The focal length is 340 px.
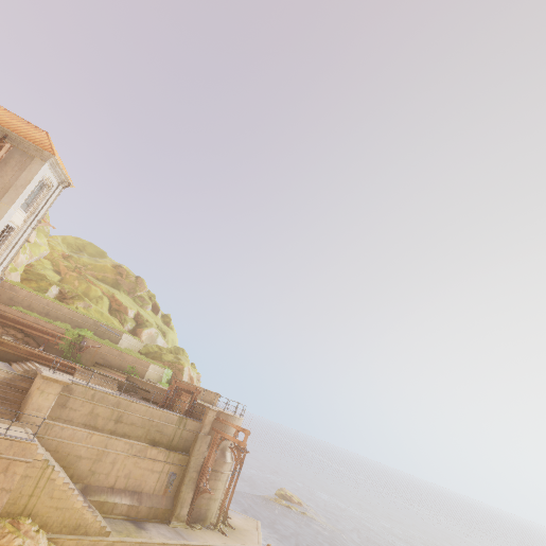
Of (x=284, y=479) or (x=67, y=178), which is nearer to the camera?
(x=67, y=178)

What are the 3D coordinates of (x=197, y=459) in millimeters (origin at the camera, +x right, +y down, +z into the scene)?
(-5251, 12743, 23768)

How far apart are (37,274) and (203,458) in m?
22.0

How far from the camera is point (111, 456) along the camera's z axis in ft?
65.8

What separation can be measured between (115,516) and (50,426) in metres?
6.57

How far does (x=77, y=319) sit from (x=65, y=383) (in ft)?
35.7

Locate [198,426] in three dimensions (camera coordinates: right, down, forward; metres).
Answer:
(-5.35, 10.85, 24.47)

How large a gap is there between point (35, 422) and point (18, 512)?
12.3 ft

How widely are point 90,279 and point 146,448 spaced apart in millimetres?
21579

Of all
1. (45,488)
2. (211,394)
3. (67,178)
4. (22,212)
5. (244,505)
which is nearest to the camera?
(45,488)

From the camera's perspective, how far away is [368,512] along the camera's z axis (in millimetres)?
74378

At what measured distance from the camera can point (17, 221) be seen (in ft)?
73.5

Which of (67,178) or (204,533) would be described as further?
(67,178)

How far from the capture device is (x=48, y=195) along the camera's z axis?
24.2 m

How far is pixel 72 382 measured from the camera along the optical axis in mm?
18795

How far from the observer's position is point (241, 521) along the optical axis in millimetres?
28028

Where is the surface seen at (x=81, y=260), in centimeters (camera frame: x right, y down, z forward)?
(-2226, -153, 3829)

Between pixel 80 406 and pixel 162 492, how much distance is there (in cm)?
817

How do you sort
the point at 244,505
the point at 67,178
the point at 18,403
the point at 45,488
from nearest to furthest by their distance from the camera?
the point at 45,488
the point at 18,403
the point at 67,178
the point at 244,505

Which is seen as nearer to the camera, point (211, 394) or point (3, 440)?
point (3, 440)

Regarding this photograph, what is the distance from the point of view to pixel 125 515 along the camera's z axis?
2015cm

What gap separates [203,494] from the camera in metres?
24.0

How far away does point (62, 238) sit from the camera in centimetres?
4156
